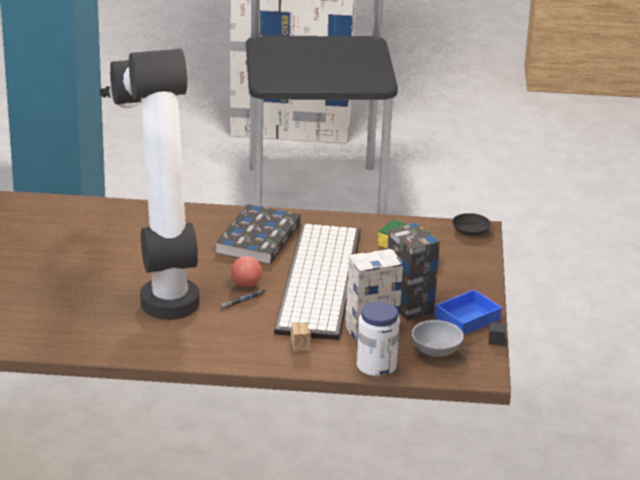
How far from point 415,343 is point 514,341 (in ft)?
4.42

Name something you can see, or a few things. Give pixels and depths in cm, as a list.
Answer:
- box (416,268): 324.3 cm
- bowl (471,223): 364.4 cm

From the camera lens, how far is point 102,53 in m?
6.08

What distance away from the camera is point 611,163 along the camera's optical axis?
542.6 centimetres

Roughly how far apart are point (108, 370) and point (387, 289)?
22.08 inches

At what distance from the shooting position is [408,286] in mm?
3258

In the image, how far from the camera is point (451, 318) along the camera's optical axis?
128.58 inches

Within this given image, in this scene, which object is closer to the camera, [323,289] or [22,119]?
[323,289]

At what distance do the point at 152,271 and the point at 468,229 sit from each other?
772 millimetres

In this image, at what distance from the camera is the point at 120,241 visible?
3.54 m

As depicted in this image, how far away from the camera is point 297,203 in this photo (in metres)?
5.12

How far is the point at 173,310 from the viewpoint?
325.7 centimetres

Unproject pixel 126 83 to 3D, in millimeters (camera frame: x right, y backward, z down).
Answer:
(-393, -3314, -318)

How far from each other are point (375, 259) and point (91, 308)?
0.59 m

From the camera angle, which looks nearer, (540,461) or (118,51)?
(540,461)

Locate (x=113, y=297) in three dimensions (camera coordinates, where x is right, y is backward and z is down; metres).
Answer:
(-0.422, -3.338, 0.117)

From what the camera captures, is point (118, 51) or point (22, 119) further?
point (118, 51)

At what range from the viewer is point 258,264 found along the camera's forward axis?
3.37 meters
